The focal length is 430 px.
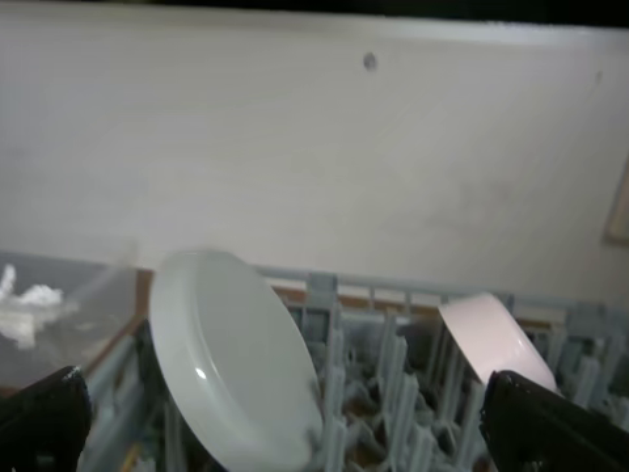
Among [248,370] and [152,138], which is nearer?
[248,370]

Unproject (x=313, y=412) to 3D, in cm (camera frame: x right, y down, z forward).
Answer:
(-0.1, 13.6, 32.9)

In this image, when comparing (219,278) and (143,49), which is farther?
(143,49)

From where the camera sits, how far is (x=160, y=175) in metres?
0.625

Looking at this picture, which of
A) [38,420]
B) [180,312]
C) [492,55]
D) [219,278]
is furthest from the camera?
[492,55]

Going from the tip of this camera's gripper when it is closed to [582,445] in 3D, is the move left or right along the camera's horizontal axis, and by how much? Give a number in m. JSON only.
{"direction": "right", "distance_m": 0.047}

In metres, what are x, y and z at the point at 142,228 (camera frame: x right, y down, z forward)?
(-0.271, -0.011, 0.652)

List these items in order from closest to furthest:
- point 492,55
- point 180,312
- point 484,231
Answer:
1. point 180,312
2. point 492,55
3. point 484,231

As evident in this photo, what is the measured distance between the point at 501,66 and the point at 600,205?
236mm

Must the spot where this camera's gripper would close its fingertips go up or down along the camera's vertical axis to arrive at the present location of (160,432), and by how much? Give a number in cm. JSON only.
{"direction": "down", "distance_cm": 12.5}

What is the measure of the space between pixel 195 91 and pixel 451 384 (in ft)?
1.591

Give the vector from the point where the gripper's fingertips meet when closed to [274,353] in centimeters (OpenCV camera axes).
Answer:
(-2.4, 5.4, 22.7)

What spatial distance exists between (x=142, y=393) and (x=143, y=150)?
397 mm

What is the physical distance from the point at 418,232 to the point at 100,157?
19.21 inches

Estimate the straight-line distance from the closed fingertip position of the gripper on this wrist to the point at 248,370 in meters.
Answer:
0.189

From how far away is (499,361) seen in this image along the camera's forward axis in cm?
35.4

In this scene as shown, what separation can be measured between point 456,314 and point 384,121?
0.980 feet

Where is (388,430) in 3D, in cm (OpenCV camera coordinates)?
(6.4, 16.8, 37.2)

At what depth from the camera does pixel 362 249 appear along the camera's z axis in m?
0.642

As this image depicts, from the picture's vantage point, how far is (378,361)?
18.69 inches

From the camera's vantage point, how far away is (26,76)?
592mm

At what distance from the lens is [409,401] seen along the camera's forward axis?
0.326 m

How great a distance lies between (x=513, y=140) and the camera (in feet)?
1.915

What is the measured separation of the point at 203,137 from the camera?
0.604 m

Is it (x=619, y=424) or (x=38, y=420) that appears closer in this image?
(x=38, y=420)

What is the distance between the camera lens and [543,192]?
1.974 feet

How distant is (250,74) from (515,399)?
566mm
